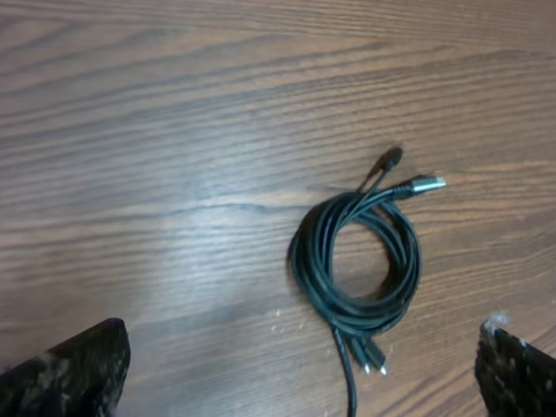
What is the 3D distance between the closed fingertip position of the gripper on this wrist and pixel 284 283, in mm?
172

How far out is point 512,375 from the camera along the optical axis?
2.98 inches

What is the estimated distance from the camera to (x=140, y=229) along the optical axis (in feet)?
0.791

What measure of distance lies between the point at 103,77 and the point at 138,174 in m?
0.065

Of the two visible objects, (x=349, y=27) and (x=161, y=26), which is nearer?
(x=161, y=26)

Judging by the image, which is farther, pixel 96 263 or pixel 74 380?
pixel 96 263

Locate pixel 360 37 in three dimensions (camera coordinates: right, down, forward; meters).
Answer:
(0.071, -0.145, 0.314)

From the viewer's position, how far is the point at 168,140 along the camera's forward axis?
25.3 centimetres

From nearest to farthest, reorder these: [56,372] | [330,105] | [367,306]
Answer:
[56,372] < [367,306] < [330,105]

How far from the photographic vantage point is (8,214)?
221 millimetres

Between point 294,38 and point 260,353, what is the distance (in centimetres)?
23.5

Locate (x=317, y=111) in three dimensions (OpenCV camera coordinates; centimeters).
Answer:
(3.2, -7.5, 29.1)

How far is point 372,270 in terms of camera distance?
289 millimetres

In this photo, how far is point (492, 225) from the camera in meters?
0.335

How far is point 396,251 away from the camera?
28.6cm

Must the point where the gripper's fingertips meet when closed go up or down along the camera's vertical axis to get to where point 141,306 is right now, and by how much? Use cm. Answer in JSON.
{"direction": "down", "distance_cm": 2.6}

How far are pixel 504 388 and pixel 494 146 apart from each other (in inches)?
12.95

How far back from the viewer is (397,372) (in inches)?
11.22

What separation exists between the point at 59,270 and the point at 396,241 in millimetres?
224

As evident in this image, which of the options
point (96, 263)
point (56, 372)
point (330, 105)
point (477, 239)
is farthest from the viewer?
point (477, 239)

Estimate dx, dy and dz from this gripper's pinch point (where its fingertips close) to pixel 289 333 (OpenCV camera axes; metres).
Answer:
(0.001, 0.053, 0.167)

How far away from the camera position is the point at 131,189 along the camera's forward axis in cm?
24.3

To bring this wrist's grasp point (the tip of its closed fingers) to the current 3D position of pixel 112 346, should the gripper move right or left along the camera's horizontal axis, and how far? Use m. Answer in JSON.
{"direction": "left", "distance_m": 0.045}

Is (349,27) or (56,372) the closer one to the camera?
(56,372)

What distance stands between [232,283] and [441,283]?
178mm

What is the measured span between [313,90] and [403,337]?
0.679ft

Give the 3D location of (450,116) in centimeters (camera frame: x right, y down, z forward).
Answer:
(15.9, -8.5, 33.4)
